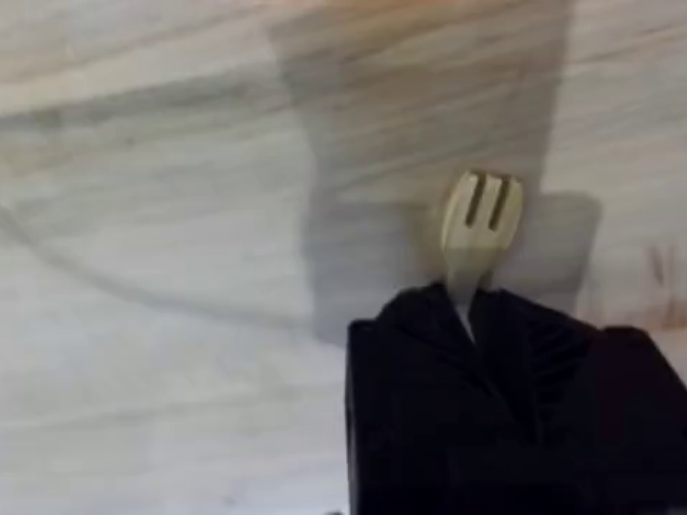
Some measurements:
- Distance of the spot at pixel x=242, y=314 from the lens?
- ~209 millimeters
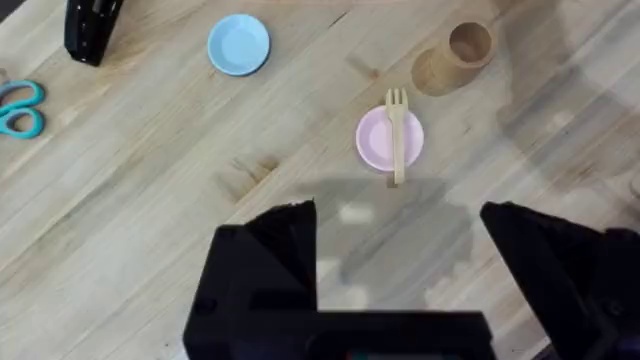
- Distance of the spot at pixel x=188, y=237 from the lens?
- ~451 millimeters
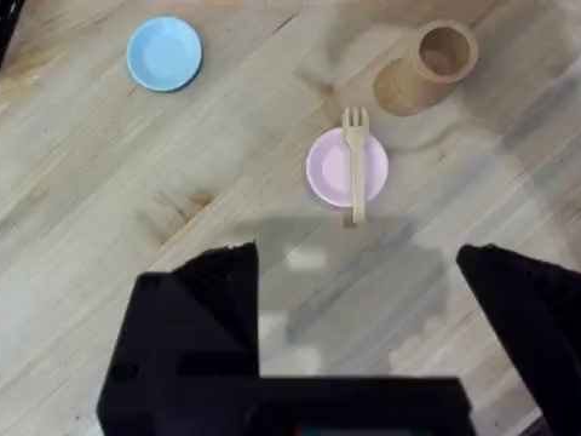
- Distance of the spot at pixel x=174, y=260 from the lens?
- ~440 millimeters
